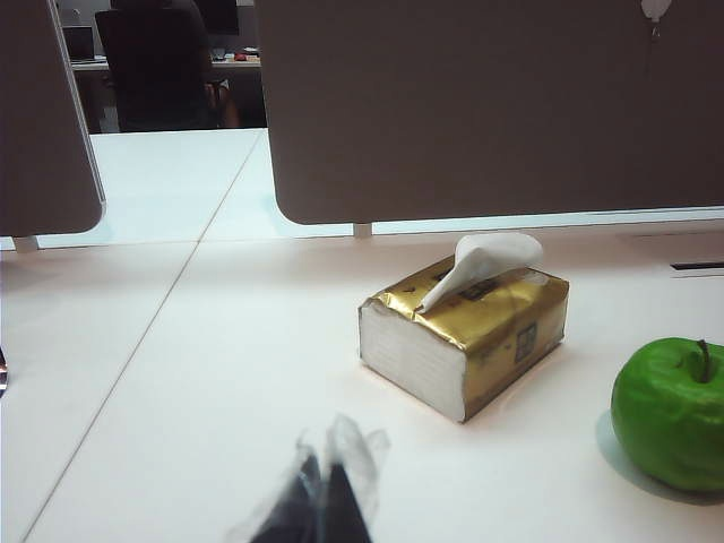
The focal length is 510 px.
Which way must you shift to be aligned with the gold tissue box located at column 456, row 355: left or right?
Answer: right
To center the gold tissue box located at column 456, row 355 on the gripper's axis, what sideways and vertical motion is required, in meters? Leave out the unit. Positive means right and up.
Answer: 0.061, -0.122
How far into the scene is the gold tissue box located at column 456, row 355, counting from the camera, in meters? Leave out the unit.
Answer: 0.322
